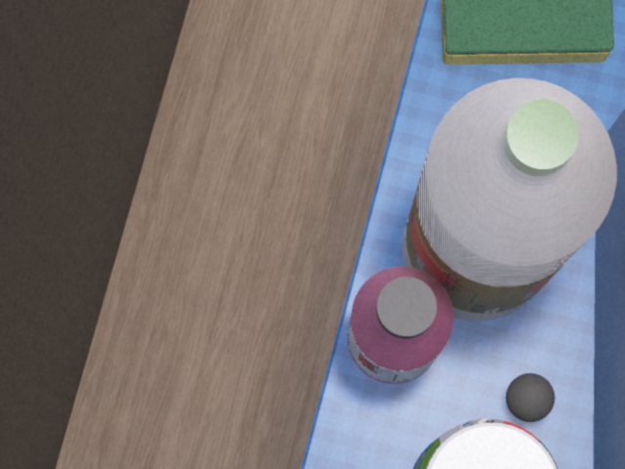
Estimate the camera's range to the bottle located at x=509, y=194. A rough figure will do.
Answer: 78 cm
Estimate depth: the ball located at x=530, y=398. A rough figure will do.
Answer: 101 cm
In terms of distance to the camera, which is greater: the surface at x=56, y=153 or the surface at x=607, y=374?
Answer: The surface at x=56, y=153
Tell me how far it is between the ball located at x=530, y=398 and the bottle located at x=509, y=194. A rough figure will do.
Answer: 26 cm
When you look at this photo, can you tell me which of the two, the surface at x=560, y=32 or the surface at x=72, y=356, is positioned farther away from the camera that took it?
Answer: The surface at x=72, y=356
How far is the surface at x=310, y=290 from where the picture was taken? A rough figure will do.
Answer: 191 cm
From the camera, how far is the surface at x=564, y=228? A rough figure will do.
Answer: 80 cm
